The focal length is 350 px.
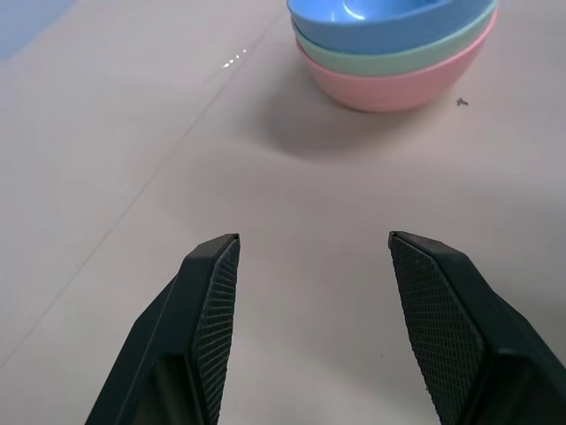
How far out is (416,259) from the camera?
0.083 metres

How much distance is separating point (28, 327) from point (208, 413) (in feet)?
0.872

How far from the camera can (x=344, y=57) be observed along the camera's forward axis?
0.212 meters

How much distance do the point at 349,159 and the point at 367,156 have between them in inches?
0.50

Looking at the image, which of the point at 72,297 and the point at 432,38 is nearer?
the point at 432,38

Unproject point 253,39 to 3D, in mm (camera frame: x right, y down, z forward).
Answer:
(-31, -183, 364)

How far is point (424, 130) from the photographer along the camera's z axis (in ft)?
0.802

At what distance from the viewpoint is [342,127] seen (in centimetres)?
26.8

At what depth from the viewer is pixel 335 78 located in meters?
0.236

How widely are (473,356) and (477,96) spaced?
23.9 centimetres

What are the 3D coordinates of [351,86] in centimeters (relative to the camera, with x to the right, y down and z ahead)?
(4.6, -8.6, 23.4)

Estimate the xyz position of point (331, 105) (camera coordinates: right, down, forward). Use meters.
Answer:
(0.039, -0.088, 0.283)

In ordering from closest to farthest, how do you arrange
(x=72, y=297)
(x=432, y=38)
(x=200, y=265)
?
(x=200, y=265) → (x=432, y=38) → (x=72, y=297)

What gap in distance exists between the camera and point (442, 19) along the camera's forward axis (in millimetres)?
183

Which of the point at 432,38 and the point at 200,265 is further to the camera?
the point at 432,38

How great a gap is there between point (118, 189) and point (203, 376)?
282mm

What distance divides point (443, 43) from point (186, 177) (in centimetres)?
20.6

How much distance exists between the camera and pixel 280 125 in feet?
0.948

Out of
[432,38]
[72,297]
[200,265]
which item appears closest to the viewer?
[200,265]

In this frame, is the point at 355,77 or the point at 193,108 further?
the point at 193,108

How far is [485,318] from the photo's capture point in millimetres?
61

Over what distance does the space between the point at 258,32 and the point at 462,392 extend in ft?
1.259

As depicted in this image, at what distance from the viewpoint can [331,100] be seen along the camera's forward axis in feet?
0.940
